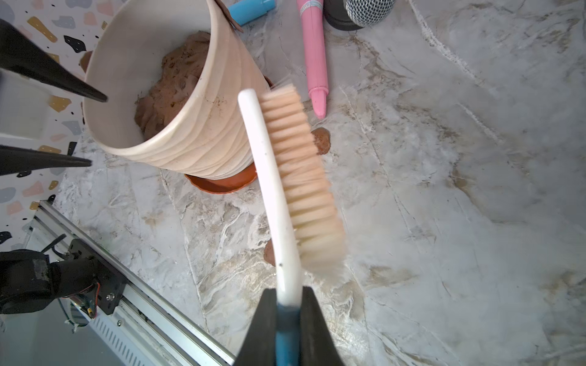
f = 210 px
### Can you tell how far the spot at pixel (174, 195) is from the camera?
0.405 m

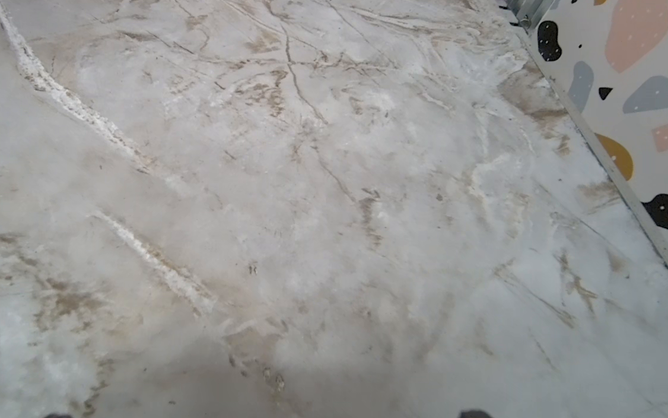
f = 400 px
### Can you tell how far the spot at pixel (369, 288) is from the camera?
0.186 m

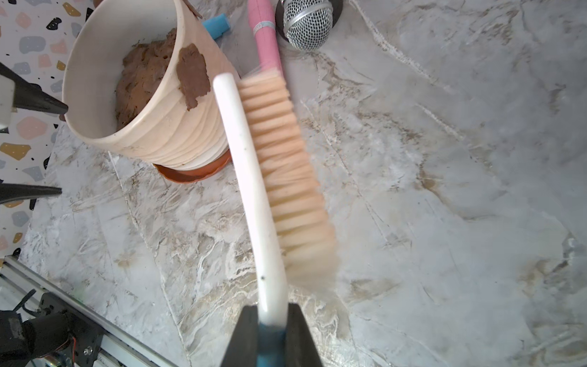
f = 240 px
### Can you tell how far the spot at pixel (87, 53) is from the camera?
0.303 m

